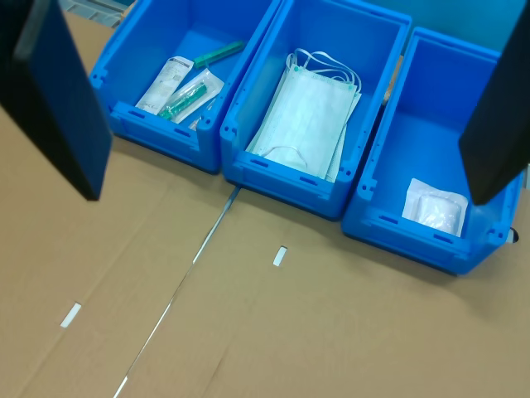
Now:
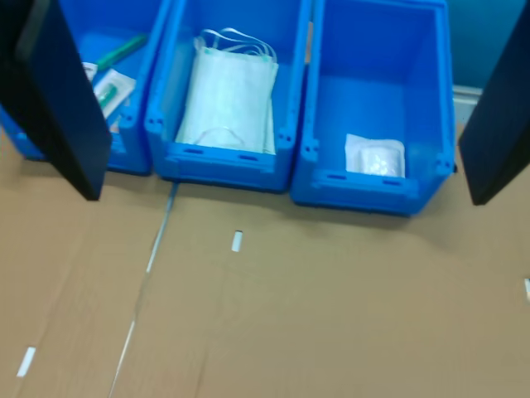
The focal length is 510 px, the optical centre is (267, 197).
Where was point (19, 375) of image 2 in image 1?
[62, 325]
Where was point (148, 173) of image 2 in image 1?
[216, 173]
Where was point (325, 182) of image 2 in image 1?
[376, 221]
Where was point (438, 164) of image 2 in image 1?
[491, 233]
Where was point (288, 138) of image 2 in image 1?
[348, 172]
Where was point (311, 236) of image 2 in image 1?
[351, 269]
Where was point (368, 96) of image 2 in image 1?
[444, 144]
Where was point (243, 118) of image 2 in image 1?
[315, 141]
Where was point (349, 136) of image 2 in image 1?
[413, 180]
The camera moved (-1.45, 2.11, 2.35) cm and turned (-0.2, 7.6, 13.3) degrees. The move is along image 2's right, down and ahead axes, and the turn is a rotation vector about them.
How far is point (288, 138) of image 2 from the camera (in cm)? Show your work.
Match in image 1: (348, 172)
Lens distortion: small
With the camera's turn undone = (348, 172) rotated by (0.2, -7.6, -13.3) degrees = (272, 161)
Parallax in y = 161 - 138 = 23 px
Pixels from centre = 161 - 197 = -36 px
Depth = (focal length * move down - pixels from centre * move ahead) / parallax = (510 * 2.11 - (-36) * 2.35) / 23 = (1076.1 - (-84.6)) / 23 = 1160.7 / 23 = 50.5 cm
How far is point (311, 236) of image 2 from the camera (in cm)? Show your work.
Match in image 1: (351, 269)
Lens distortion: small
With the camera's turn undone = (351, 269) rotated by (0.2, -7.6, -13.3) degrees = (297, 253)
Parallax in y = 253 - 236 = 17 px
Pixels from centre = 253 - 197 = 56 px
Depth = (focal length * move down - pixels from centre * move ahead) / parallax = (510 * 2.11 - 56 * 2.35) / 17 = (1076.1 - 131.6) / 17 = 944.5 / 17 = 55.6 cm
